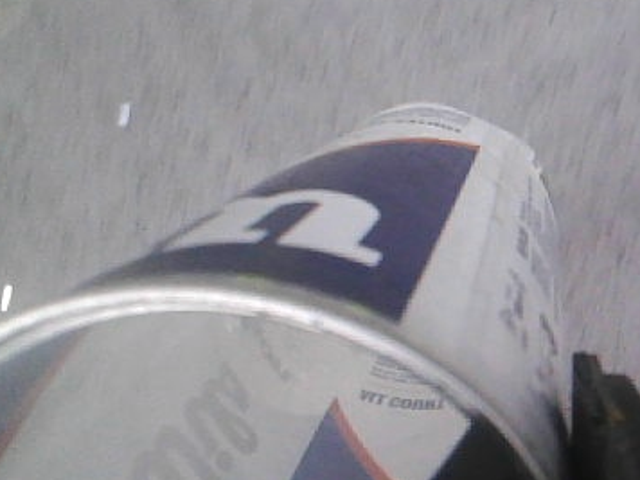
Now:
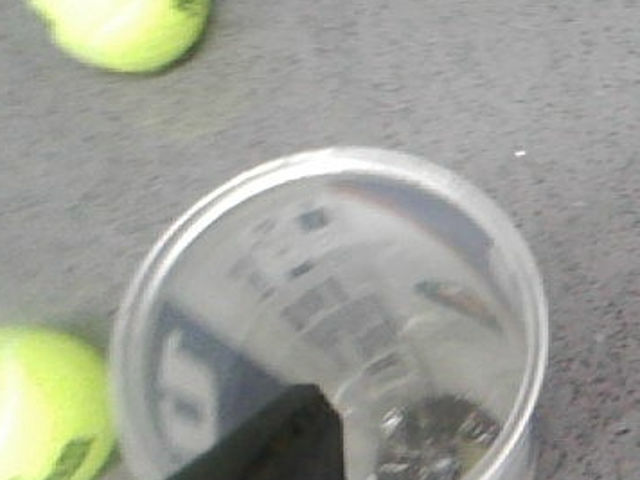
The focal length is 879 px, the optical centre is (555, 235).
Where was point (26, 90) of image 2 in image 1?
out of view
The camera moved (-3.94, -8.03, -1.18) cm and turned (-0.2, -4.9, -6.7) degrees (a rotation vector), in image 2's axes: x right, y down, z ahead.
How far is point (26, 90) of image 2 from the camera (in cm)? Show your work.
In image 1: out of view, so can't triangulate
Depth by eye ≈ 40.5 cm
